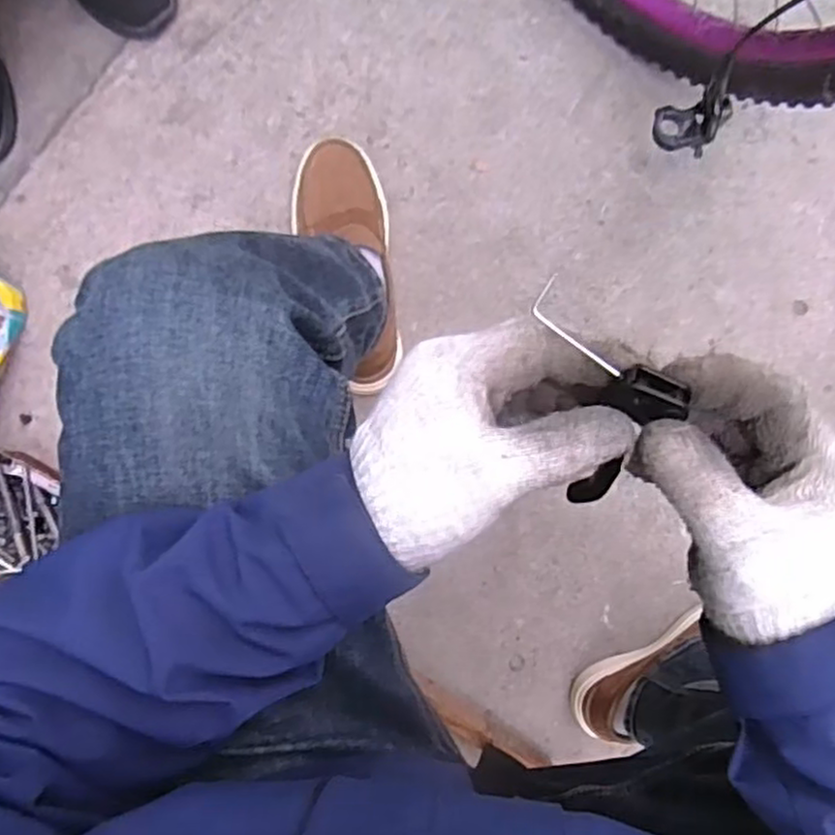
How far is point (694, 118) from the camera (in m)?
0.646
